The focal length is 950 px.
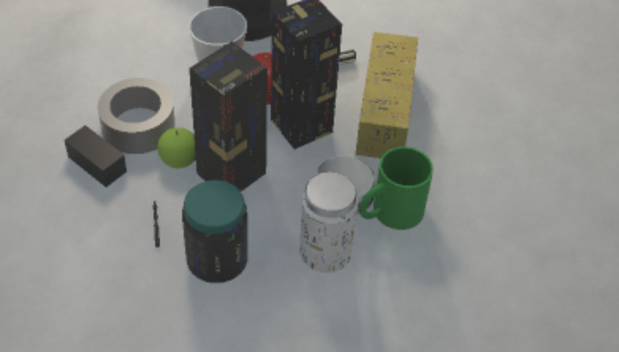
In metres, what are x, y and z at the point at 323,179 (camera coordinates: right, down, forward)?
(0.017, 0.005, 1.193)

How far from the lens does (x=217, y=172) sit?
1.306 m

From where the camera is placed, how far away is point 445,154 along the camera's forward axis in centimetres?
140.6

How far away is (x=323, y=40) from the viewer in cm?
126.0

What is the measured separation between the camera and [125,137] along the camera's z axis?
1.353 meters

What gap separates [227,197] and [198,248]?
0.073 meters

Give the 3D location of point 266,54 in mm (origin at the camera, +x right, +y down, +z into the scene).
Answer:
(-64, -182, 1422)

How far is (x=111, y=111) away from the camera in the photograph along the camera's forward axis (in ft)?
4.575

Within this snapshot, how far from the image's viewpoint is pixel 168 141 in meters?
1.331

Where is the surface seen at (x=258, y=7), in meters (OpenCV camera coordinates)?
(-0.082, -0.274, 1.527)

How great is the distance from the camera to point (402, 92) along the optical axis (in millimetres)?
1383

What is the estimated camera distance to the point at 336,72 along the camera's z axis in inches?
52.13

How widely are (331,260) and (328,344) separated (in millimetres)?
108

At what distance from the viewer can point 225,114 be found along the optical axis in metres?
1.197
